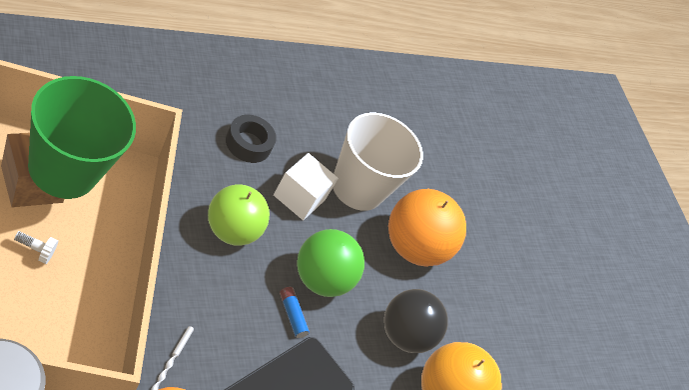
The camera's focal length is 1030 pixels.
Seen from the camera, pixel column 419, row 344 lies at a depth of 39.0 inches.
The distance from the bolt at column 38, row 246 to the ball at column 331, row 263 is 10.7 inches.
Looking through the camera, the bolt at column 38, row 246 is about 36.2 inches away.
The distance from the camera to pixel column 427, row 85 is 50.5 inches.
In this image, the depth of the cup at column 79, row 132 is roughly 37.1 inches.
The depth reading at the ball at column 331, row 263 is 38.7 inches.
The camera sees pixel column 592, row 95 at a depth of 55.1 inches.
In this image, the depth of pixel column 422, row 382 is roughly 38.5 inches.
